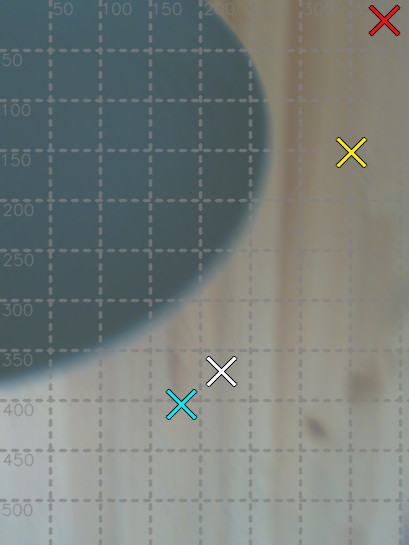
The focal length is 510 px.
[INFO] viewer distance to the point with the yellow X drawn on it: 0.492 m
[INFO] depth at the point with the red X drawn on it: 0.476 m
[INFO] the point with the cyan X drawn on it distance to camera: 0.493 m
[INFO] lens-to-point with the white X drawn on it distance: 0.498 m
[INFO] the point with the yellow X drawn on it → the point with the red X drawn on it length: 0.121 m
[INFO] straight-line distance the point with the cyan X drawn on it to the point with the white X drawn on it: 0.051 m
